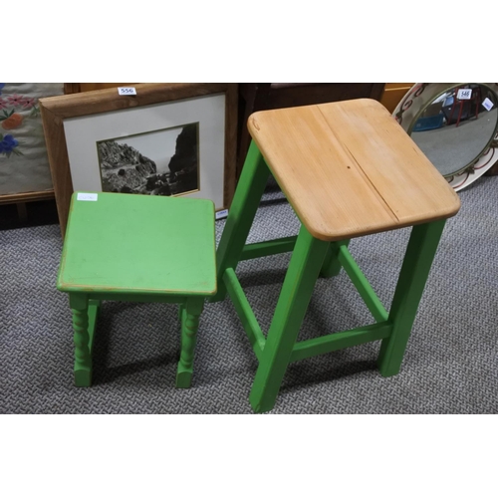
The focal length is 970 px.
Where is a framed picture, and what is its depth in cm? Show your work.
Location: (143, 142)
Endpoints: (48, 146), (235, 138)
Apparent span = sqrt((235 - 48)**2 + (146 - 138)**2) = 187 px
Real span ~ 45.4 cm
Distance = focal length * real span / apparent span = 970 * 45.4 / 187 = 235.5 cm
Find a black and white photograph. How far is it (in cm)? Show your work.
Location: (151, 162)
Endpoints: (100, 168), (198, 156)
Apparent span = sqrt((198 - 100)**2 + (168 - 156)**2) = 99 px
Real span ~ 24.7 cm
Distance = focal length * real span / apparent span = 970 * 24.7 / 99 = 242.0 cm
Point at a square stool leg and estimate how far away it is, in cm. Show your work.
Location: (287, 319)
Endpoints: (257, 412), (313, 237)
Apparent span = sqrt((313 - 257)**2 + (412 - 237)**2) = 184 px
Real span ~ 38.1 cm
Distance = focal length * real span / apparent span = 970 * 38.1 / 184 = 200.9 cm
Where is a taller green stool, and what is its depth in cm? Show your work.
Location: (333, 209)
Endpoints: (267, 409), (363, 99)
Apparent span = sqrt((363 - 267)**2 + (409 - 99)**2) = 325 px
Real span ~ 66.7 cm
Distance = focal length * real span / apparent span = 970 * 66.7 / 325 = 199.1 cm
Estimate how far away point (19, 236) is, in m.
2.48
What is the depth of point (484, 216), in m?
2.71
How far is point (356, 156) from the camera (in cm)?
196.4
